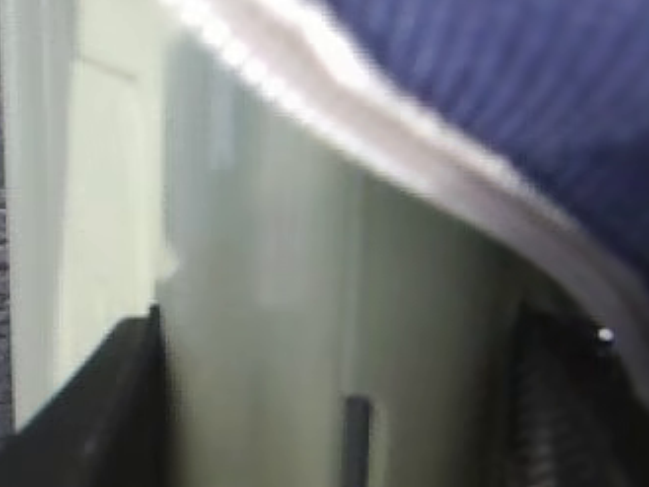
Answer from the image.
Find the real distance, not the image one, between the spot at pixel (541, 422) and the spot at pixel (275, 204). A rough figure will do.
Somewhere around 3 centimeters.
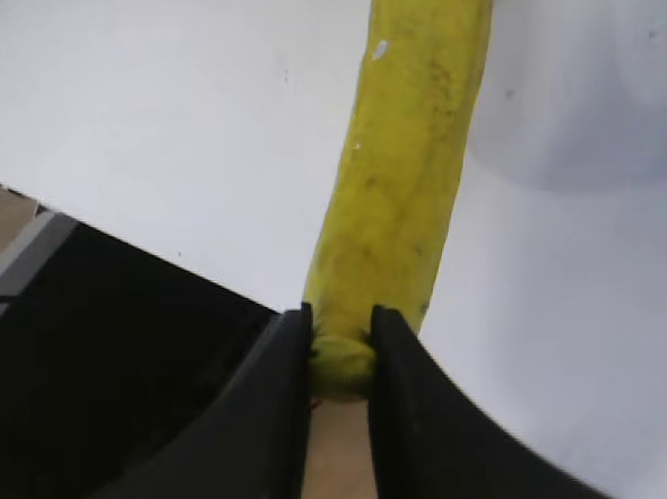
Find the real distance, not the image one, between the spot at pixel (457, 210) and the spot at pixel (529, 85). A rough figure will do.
Somewhere around 6 centimeters.
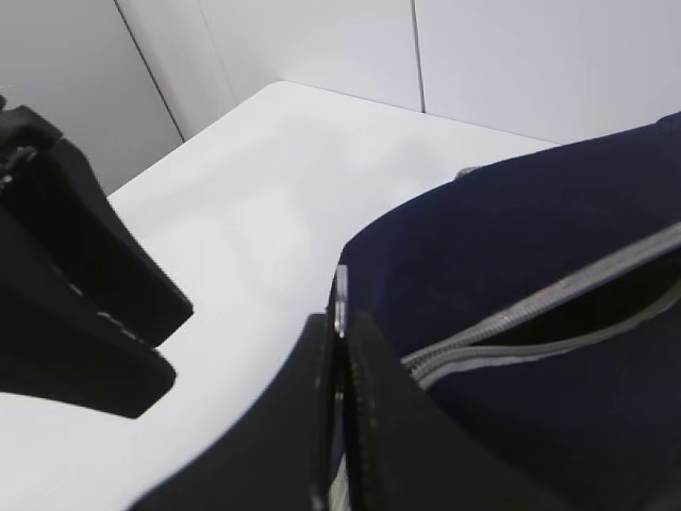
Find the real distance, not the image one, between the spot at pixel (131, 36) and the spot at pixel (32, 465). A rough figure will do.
Somewhere around 101 centimeters.
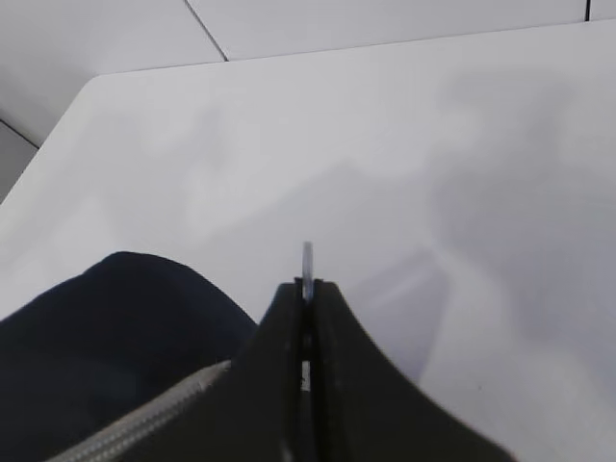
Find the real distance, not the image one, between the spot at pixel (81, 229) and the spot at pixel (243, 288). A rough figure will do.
Somewhere around 25 centimeters.
